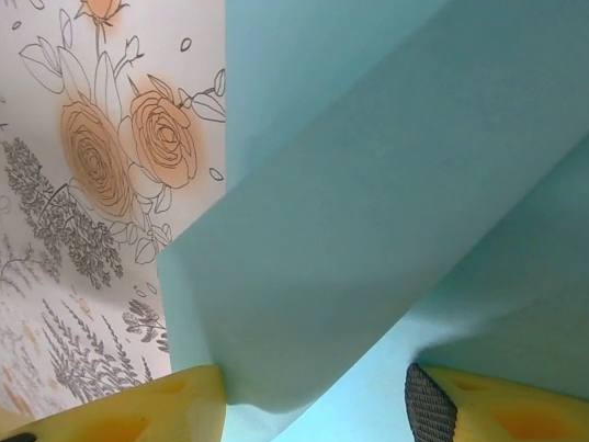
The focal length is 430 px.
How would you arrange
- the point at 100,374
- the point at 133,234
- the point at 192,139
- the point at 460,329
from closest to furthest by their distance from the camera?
the point at 460,329, the point at 192,139, the point at 133,234, the point at 100,374

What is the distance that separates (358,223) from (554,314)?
0.115 feet

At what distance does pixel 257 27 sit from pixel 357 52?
0.022 meters

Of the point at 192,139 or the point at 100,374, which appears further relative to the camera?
the point at 100,374

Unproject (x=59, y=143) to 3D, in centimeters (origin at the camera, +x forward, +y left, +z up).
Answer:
(15.4, 8.2, 2.7)

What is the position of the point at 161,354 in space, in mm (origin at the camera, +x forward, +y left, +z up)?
(171, 52, -52)

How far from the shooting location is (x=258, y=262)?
8.6 cm

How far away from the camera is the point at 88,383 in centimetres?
25.4

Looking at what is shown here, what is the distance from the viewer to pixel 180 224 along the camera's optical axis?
0.125m

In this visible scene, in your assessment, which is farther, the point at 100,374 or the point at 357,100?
the point at 100,374

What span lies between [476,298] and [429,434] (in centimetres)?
3.1

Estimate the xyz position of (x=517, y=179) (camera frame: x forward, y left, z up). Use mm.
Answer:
(59, -32, 6)

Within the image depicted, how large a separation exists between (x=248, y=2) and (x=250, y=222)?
4.1cm

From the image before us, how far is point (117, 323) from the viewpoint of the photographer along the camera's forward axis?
186 millimetres

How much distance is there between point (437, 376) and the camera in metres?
0.081

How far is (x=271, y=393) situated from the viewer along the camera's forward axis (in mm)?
99

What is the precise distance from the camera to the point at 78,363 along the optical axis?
0.823 ft

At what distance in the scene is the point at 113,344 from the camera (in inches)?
7.93

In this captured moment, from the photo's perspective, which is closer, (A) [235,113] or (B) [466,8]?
(B) [466,8]

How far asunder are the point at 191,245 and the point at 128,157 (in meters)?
0.049

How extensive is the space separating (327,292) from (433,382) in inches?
1.02

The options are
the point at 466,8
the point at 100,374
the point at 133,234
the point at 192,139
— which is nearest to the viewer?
the point at 466,8

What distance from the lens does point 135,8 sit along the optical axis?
10.1 cm
